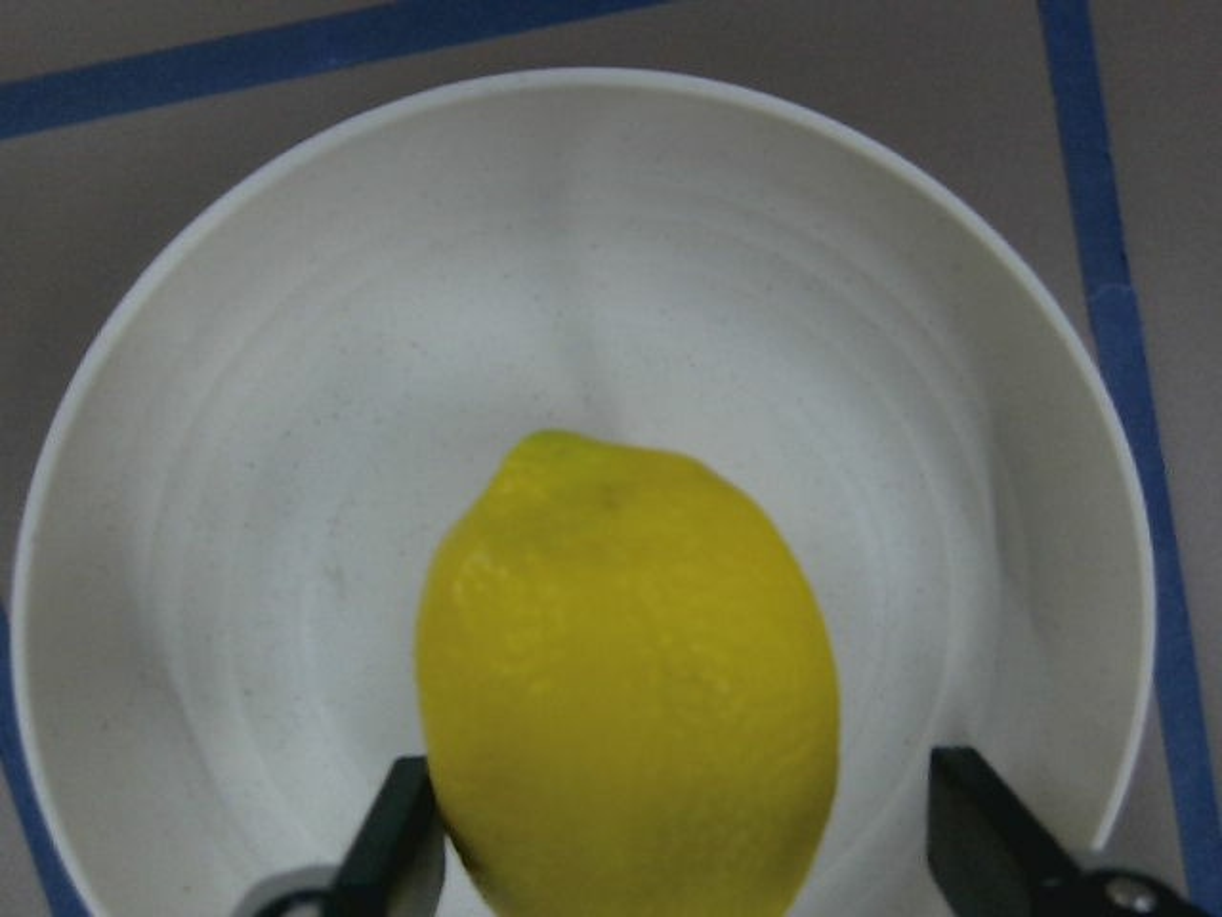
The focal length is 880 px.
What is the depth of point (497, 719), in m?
0.121
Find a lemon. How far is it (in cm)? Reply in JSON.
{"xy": [625, 673], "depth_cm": 11.7}
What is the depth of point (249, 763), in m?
0.172
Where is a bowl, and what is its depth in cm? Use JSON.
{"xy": [652, 258], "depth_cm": 16.6}
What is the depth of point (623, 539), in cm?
11.9
